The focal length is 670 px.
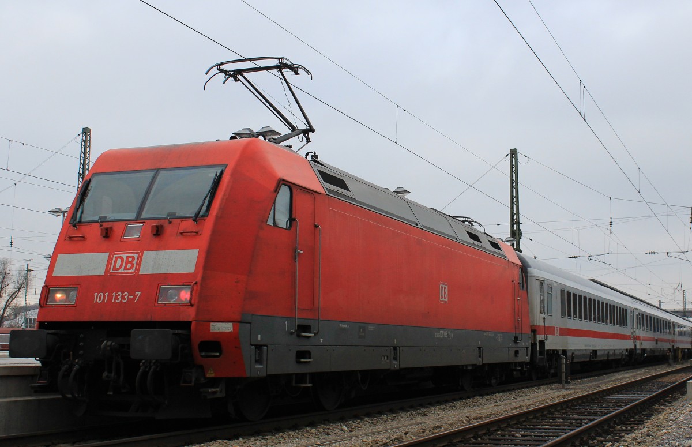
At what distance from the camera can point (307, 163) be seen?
978 cm

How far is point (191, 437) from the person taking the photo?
7848mm

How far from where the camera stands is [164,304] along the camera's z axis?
301 inches

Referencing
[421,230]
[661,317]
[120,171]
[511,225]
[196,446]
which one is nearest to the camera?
[196,446]

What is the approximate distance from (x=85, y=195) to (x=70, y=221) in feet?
1.42

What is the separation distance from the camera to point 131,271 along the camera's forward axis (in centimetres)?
799

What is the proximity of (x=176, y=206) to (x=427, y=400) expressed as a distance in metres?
6.91

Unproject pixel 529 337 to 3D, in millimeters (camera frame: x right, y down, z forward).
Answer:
(5001, 3103, 18234)

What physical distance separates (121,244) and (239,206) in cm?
156

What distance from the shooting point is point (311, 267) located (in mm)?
9148

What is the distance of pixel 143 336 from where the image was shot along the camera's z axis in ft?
24.0

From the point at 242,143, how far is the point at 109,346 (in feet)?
9.65

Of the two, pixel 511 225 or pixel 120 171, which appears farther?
pixel 511 225

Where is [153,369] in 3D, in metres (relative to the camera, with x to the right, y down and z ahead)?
(-2.14, 1.62, 7.41)

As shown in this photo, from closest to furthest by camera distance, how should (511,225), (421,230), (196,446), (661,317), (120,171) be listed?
1. (196,446)
2. (120,171)
3. (421,230)
4. (511,225)
5. (661,317)

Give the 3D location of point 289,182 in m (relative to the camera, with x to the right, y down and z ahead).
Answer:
(-0.74, -0.54, 8.81)

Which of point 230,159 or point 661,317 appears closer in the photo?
point 230,159

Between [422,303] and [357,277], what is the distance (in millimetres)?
2483

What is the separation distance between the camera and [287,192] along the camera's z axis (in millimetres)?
8812

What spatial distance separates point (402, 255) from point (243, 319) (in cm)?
461

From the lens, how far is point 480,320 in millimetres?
15008

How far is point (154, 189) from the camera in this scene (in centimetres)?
864

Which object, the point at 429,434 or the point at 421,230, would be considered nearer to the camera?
the point at 429,434
